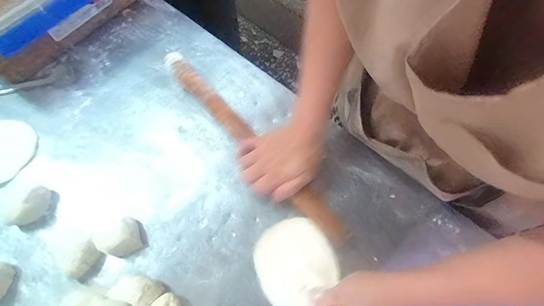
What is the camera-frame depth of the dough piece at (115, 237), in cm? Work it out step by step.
Edges: (96, 248), (141, 226)
Actual span parallel to the image plane ≈ 6.7 cm
Apparent span = sqrt((141 - 96)^2 + (248 - 226)^2) = 50 px
Focal length ≈ 310 px
Distance = focal length * actual span / apparent span = 310 * 6.7 / 50 = 41.5 cm
